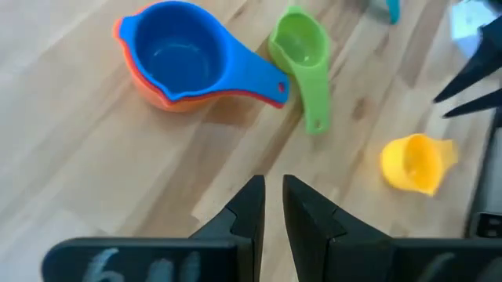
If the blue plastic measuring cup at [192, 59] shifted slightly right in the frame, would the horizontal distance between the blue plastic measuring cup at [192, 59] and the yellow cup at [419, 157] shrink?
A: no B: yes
B
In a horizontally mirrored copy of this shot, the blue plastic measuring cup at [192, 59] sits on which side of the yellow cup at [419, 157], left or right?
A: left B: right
B
